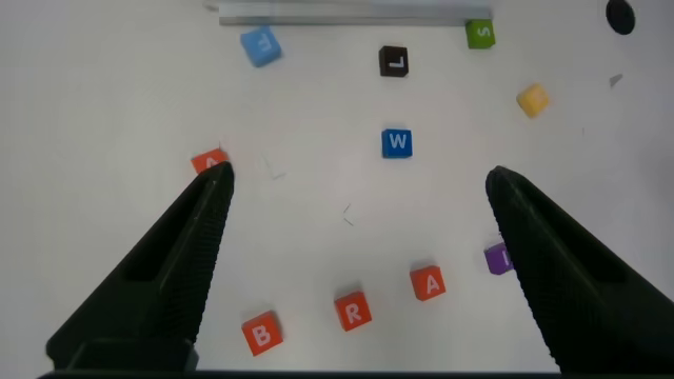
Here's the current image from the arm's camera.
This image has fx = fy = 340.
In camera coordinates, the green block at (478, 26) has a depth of 16in.
